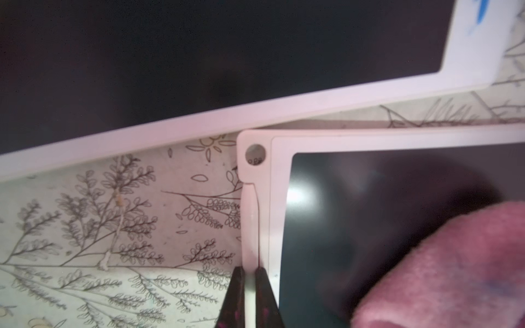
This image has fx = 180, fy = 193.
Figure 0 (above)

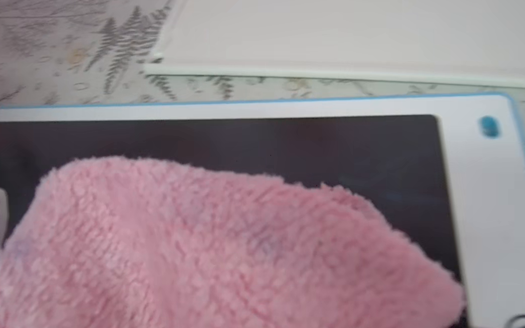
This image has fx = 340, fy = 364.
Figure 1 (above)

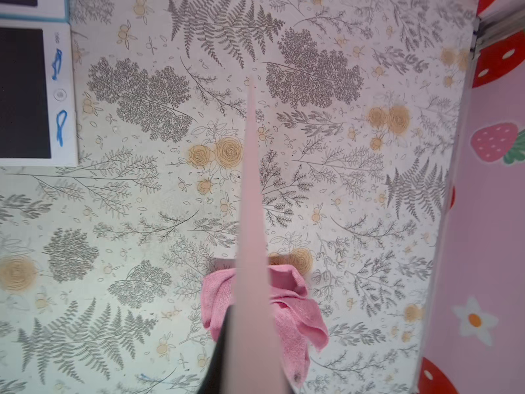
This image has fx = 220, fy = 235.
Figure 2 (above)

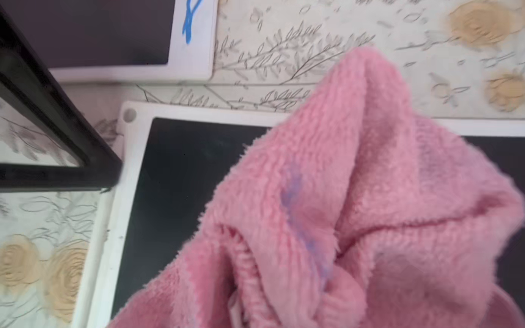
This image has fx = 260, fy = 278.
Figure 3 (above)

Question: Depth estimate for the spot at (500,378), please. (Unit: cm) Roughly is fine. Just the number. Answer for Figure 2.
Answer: 34

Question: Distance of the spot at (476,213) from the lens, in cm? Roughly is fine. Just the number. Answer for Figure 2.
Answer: 40

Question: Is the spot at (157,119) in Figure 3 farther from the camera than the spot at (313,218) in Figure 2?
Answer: no

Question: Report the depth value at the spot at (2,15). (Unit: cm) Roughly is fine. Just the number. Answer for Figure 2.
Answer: 22

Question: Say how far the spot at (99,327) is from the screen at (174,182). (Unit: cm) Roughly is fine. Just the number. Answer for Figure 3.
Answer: 8

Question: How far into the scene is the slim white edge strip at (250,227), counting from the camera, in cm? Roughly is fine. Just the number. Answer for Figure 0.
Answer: 8

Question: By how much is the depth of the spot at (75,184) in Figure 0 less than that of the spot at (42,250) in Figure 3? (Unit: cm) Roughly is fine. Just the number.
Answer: 7

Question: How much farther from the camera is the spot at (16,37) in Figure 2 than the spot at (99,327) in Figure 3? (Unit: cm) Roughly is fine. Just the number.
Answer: 10

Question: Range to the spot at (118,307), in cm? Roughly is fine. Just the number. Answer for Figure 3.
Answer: 13

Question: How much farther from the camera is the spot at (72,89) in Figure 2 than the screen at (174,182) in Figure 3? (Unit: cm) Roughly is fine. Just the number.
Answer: 10

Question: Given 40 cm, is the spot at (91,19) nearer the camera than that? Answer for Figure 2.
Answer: yes

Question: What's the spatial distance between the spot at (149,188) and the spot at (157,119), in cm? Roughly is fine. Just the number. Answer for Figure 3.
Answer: 4

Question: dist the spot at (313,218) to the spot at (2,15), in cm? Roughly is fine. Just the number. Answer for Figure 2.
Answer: 45

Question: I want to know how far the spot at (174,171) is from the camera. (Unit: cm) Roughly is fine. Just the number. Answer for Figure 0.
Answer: 7

